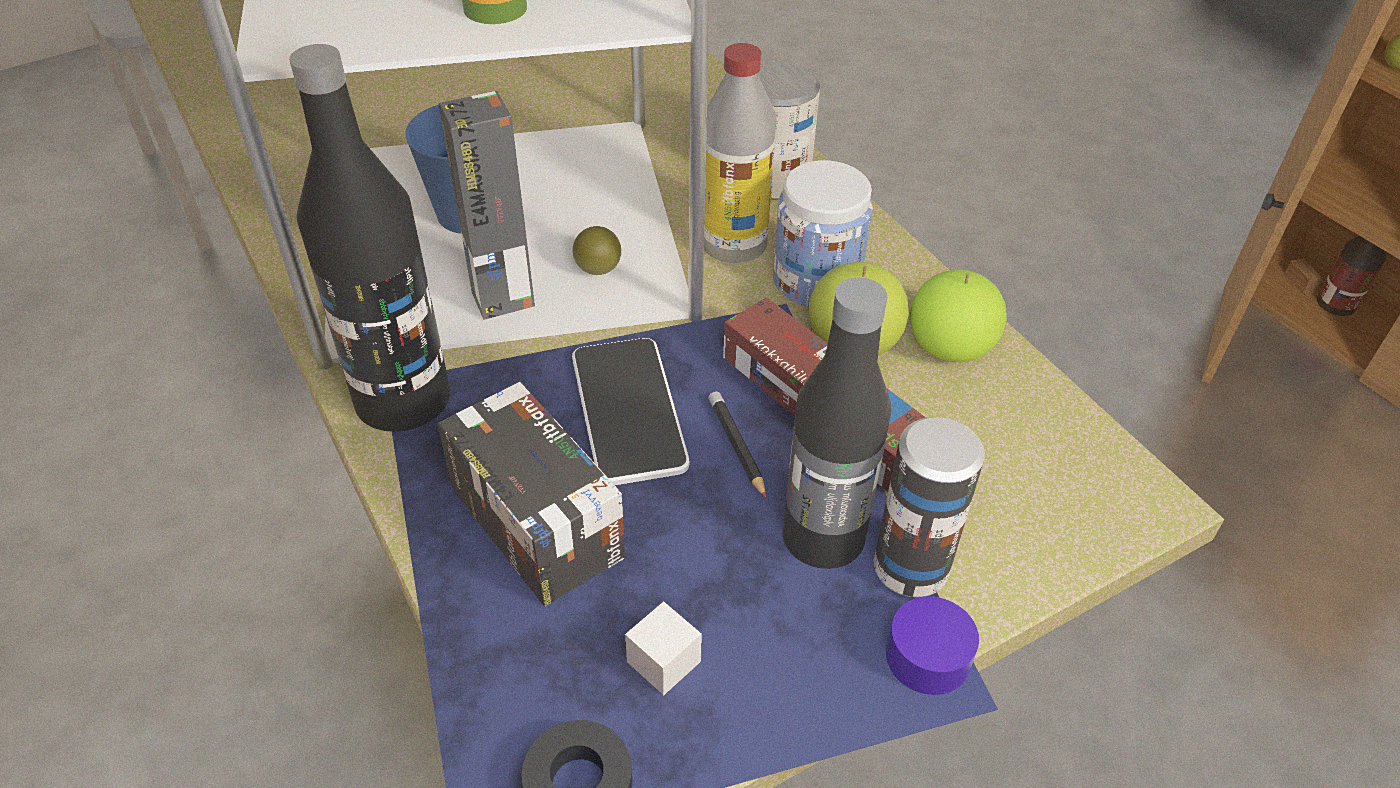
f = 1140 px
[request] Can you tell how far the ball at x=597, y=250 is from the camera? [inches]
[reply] Roughly 38.3 inches.
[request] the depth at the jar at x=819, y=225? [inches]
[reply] It's about 36.3 inches away.
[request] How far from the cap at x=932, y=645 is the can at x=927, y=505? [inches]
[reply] roughly 3.7 inches
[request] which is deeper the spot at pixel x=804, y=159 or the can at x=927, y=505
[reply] The spot at pixel x=804, y=159 is the more distant one.
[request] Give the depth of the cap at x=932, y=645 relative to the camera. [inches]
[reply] 28.5 inches.
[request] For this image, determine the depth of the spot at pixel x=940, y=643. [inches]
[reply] 28.6 inches.
